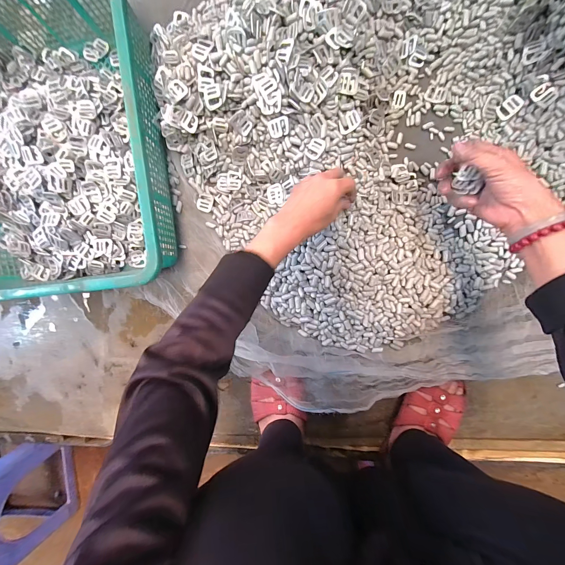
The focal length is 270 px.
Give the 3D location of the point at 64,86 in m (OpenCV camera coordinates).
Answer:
(-0.372, -0.335, 0.459)

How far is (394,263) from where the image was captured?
418 millimetres

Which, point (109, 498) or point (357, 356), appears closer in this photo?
point (109, 498)

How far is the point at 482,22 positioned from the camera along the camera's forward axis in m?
0.415

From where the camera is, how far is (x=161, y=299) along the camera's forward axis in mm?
503

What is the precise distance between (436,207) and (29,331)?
827 millimetres

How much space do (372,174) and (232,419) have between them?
1.696ft

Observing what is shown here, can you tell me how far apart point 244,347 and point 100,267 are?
12.67 inches

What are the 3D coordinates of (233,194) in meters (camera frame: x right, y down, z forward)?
(-0.088, -0.160, 0.488)

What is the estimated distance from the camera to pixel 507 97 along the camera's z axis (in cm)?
42.7

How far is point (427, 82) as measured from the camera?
44.9cm

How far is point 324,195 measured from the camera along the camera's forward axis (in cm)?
33.7

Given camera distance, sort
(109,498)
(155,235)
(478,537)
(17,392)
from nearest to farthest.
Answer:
(109,498) → (478,537) → (155,235) → (17,392)

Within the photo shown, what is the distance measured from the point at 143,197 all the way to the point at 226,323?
0.769 ft

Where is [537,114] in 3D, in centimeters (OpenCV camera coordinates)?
(39.6, -26.0, 41.8)

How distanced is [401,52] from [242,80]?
0.264 m

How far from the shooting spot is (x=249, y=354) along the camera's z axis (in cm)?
39.5

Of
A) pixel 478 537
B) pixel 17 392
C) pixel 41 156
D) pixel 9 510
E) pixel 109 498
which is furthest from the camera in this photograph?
pixel 9 510

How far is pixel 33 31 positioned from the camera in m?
0.475

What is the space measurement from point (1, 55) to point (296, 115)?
1.953ft

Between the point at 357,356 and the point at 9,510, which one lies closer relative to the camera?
the point at 357,356

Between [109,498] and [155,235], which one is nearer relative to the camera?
[109,498]

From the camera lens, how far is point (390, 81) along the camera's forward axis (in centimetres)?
44.7
